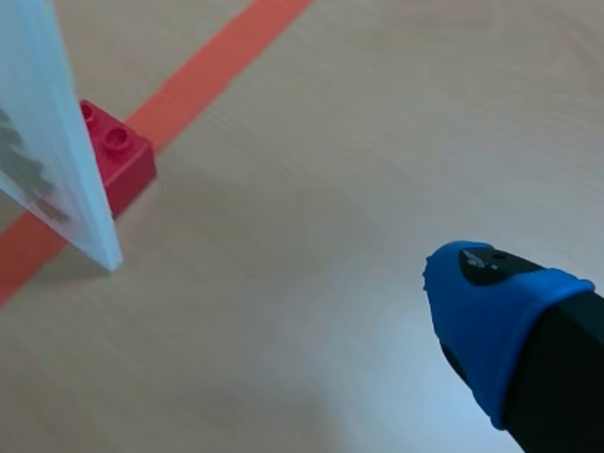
Measured from the camera, the red brick seen at <118, 155> is 18.2 cm away.
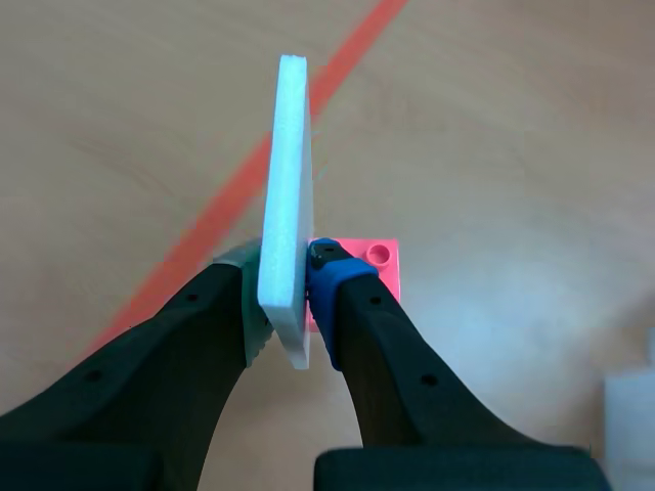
Measured from the camera, pixel <12, 397> is 18.8 cm away.
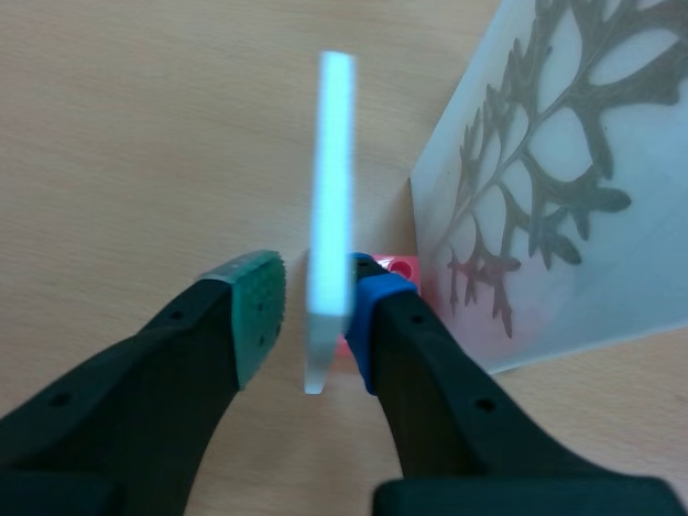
Measured from the camera, the large card seen at <553, 161> is 8.7 cm away.
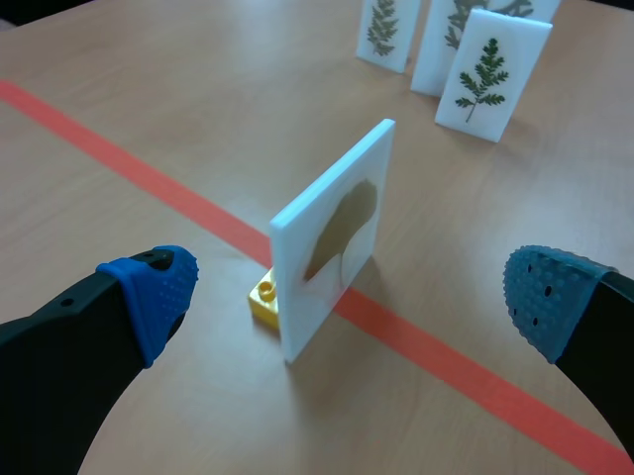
Measured from the camera, pixel <585, 111> is 36.2 cm away.
